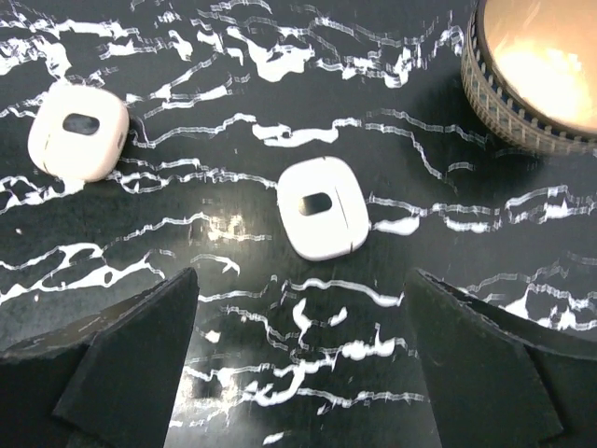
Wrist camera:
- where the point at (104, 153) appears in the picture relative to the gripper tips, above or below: above
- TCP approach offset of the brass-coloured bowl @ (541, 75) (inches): 5.3
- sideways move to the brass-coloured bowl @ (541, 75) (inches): right 6.0
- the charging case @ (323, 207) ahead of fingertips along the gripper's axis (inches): 1.9
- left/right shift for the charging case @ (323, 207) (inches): right 0.5
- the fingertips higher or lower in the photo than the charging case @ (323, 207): lower
